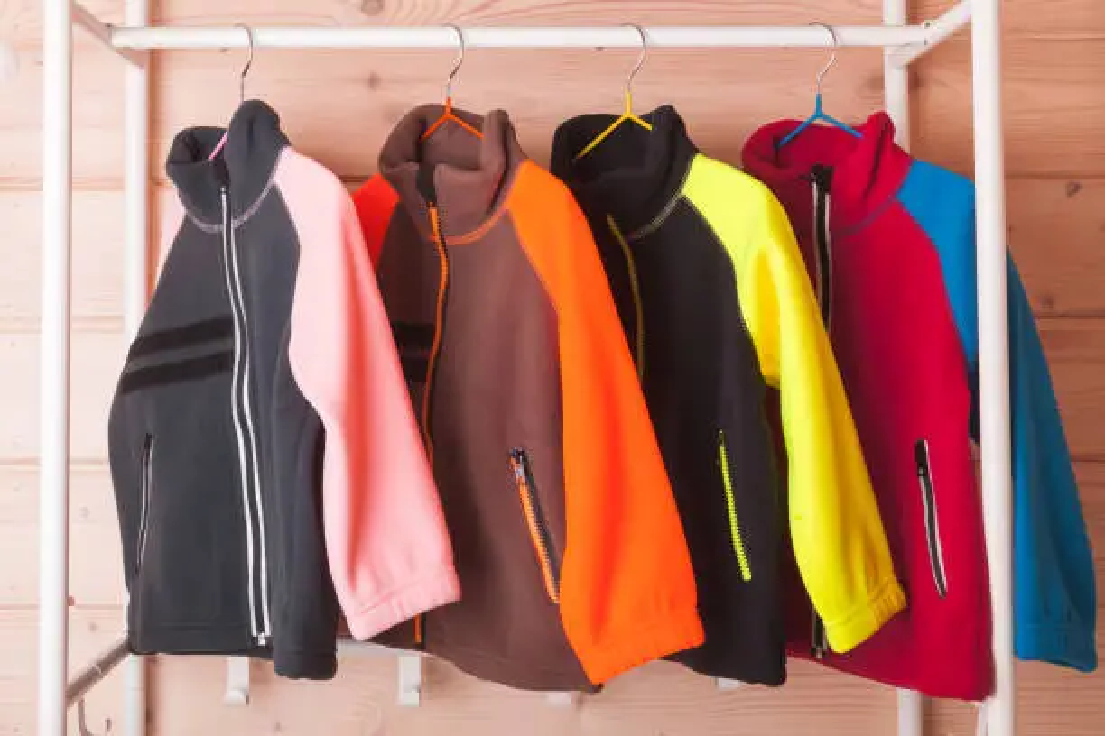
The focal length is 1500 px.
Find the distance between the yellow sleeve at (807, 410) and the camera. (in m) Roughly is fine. The camera is 1.12 metres from the yellow sleeve at (807, 410).
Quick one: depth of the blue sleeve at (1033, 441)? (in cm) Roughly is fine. That's 118 centimetres.
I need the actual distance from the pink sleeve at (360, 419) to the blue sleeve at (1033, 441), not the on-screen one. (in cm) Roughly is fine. About 53 centimetres.
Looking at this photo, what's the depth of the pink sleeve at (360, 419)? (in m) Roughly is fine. Approximately 1.13 metres.
